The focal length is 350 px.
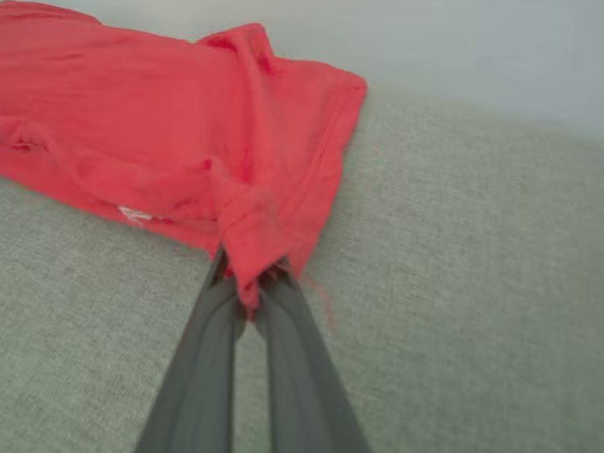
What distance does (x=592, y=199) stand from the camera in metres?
0.229

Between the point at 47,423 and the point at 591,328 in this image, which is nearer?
the point at 47,423

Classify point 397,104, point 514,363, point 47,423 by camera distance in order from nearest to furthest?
point 47,423 < point 514,363 < point 397,104

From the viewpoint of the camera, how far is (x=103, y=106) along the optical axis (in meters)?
0.194

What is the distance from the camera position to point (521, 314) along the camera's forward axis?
0.177 m

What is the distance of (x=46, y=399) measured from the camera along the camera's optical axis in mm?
125

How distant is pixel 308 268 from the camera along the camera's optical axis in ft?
0.565

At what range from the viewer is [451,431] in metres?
0.145

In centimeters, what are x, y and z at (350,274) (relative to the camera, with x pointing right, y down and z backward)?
(2.2, 2.3, -17.4)

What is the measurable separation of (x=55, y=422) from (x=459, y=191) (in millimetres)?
228

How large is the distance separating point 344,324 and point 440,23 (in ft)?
1.182

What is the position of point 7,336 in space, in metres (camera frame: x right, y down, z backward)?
(-0.128, 0.049, -0.133)

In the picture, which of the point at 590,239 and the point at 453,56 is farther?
the point at 453,56

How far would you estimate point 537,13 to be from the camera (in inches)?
13.88

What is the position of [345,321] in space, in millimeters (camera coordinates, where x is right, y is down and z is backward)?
(19, 42, -161)

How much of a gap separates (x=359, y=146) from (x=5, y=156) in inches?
8.41

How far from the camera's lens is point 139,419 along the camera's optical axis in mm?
127

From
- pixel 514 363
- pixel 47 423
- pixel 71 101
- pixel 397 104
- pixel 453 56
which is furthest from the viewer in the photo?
pixel 453 56

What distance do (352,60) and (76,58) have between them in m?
0.319

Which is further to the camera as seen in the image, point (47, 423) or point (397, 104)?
point (397, 104)

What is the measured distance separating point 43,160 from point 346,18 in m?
0.355

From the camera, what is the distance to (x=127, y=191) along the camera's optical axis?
15.5cm

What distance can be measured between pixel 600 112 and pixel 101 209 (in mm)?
505
